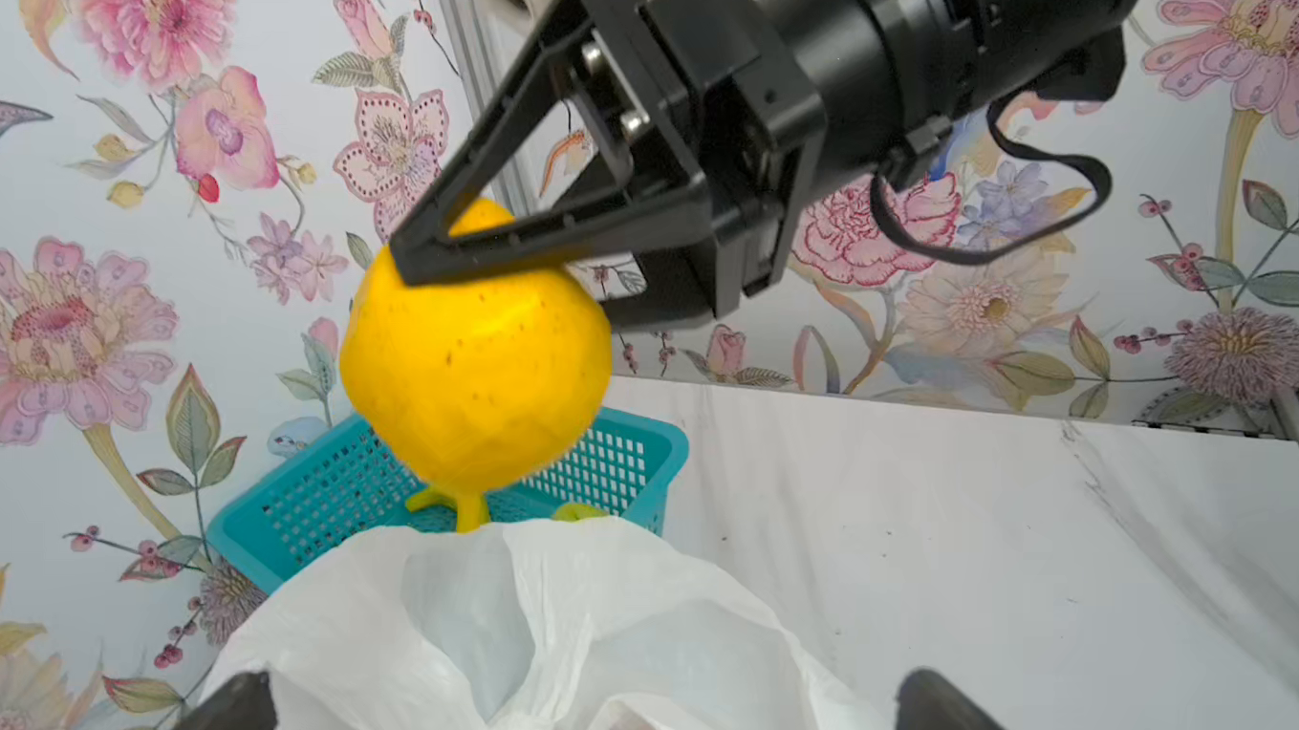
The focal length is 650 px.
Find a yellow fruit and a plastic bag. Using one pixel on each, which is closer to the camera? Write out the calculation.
Yellow fruit: at (476, 367), depth ≈ 15.8 cm
Plastic bag: at (578, 713), depth ≈ 27.3 cm
Compare the depths: 15.8 < 27.3
Closer to the camera: yellow fruit
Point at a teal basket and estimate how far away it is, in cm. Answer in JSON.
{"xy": [342, 486], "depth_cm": 63.4}
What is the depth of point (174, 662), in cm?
53.8
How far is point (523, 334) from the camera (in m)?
0.160
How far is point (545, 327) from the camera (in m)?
0.162
